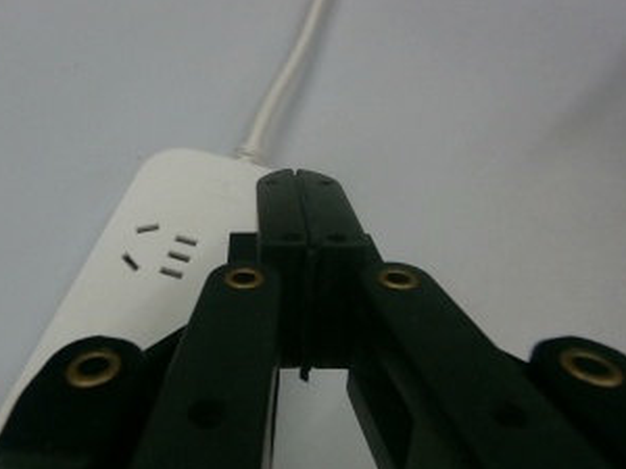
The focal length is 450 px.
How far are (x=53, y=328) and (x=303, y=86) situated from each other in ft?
0.579

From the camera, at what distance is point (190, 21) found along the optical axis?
26.9cm

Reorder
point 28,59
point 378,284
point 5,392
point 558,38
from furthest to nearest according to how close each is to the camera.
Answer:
point 558,38
point 28,59
point 5,392
point 378,284

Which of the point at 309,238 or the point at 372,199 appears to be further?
the point at 372,199

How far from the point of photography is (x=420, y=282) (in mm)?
77

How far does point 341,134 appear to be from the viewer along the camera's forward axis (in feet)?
0.758

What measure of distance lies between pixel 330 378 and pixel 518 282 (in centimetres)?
9.0

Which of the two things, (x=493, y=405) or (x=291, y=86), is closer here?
(x=493, y=405)

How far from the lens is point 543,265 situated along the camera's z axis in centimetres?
20.2

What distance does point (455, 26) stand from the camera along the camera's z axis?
0.965 feet

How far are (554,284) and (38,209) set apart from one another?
0.725 feet

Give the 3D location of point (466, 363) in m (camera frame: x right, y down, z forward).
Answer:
(0.019, 0.017, 0.061)

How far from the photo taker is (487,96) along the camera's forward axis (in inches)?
10.18

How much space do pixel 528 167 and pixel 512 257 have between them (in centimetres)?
5.6

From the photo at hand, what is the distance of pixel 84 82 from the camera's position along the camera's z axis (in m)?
0.232

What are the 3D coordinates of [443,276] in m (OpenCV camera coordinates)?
(0.053, 0.017, 0.193)

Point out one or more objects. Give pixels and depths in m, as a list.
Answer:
- strip (161, 255): 0.149 m

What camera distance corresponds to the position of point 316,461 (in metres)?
0.149
